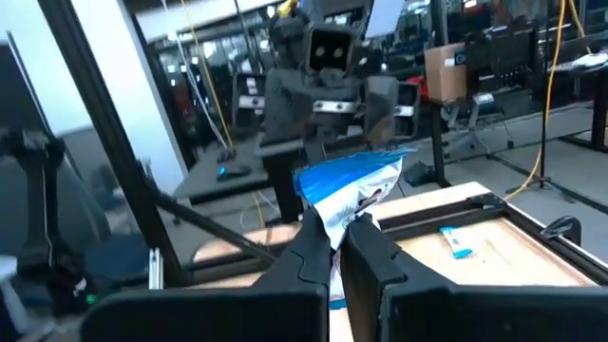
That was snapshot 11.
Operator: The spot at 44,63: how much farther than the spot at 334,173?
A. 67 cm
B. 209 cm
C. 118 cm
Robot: B
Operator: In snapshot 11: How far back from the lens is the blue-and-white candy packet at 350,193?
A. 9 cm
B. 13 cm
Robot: A
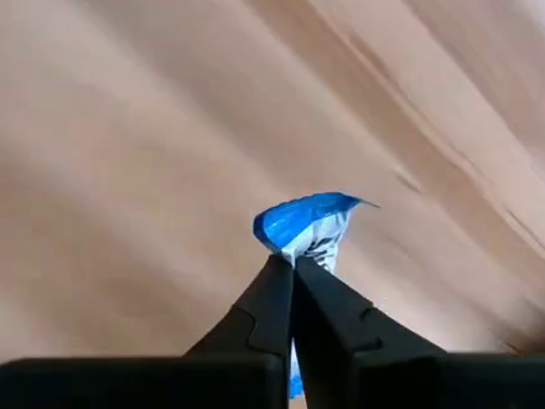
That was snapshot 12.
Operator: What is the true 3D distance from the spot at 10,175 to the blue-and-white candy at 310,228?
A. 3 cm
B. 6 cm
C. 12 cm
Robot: C
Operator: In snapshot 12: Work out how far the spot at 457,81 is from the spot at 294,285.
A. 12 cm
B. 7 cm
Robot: A
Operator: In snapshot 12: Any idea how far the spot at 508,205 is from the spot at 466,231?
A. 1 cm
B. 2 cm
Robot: B
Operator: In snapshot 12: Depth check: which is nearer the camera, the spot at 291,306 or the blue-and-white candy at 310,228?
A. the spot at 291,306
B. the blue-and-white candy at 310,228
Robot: A
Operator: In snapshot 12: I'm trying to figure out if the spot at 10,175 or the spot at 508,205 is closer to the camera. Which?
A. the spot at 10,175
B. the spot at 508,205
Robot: A
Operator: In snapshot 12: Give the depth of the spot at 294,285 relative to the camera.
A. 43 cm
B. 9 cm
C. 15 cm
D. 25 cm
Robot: B
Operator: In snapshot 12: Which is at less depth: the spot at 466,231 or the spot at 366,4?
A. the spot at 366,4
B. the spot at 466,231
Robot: A
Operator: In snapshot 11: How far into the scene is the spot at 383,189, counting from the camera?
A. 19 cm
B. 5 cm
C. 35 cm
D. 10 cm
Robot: D
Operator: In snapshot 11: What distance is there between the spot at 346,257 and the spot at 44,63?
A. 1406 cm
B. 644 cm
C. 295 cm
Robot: C
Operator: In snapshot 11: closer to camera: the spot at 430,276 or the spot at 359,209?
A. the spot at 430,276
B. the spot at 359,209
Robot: A
